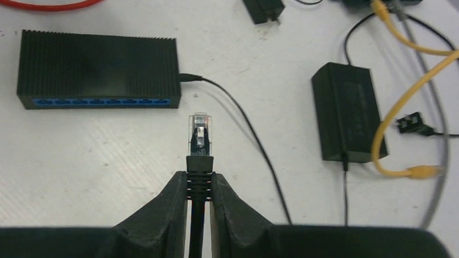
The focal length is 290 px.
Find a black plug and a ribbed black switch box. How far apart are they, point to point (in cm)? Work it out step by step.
Black plug: pixel (411, 125), depth ~ 34.7 cm
Ribbed black switch box: pixel (83, 70), depth ~ 25.6 cm
Gap across the image ~ 36.1 cm
Depth gap = 34.7 - 25.6 = 9.1 cm
Distance = sqrt(gap across the image**2 + depth gap**2) = sqrt(36.1**2 + 9.1**2) = 37.2 cm
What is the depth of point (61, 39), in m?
0.26
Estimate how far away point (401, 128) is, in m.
0.36
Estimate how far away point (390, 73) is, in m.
0.39
